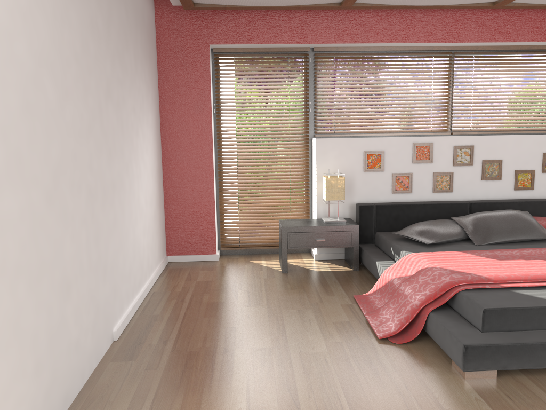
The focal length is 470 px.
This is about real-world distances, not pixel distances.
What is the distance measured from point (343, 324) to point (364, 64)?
2814 millimetres

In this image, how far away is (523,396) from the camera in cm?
218

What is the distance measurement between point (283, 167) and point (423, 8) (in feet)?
6.48

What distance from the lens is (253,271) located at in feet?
14.3

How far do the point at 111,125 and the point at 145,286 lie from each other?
1.39 m

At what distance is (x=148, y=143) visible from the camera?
4014mm

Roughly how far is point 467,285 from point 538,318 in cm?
41

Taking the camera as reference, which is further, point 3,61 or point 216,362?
point 216,362

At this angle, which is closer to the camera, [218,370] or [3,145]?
[3,145]

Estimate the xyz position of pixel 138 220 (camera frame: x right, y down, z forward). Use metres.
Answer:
(-1.02, 0.12, 3.58)

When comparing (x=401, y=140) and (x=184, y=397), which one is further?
(x=401, y=140)

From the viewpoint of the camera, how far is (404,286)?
3.08 meters

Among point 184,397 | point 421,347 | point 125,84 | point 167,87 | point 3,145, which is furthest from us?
point 167,87

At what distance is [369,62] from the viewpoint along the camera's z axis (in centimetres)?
483

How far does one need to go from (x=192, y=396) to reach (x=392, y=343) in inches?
47.7

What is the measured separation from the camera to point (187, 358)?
2.62 meters

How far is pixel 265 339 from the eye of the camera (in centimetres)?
286

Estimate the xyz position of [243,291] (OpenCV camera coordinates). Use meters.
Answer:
(-0.24, 0.69, 3.77)

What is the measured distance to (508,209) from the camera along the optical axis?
4.56 m

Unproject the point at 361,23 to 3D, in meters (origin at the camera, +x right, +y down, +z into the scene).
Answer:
(0.85, -1.74, 4.54)

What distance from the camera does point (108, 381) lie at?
2388 mm

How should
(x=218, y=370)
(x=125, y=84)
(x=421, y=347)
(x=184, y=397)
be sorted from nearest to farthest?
(x=184, y=397)
(x=218, y=370)
(x=421, y=347)
(x=125, y=84)

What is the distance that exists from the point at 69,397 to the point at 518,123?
476cm
